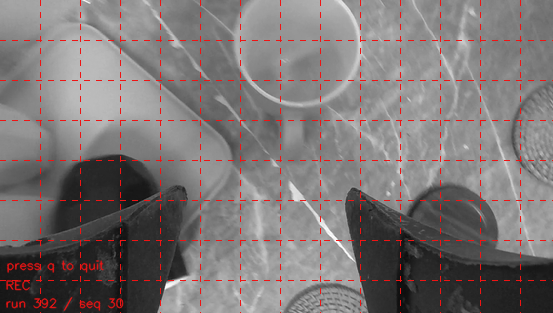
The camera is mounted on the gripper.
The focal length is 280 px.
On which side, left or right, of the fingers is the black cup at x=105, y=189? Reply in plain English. Should be left.
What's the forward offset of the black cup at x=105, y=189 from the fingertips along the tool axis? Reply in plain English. 3.0 cm forward.
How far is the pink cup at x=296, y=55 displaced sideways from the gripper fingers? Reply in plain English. 2.5 cm to the right or so.
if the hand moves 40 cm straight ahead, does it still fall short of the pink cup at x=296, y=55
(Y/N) N.
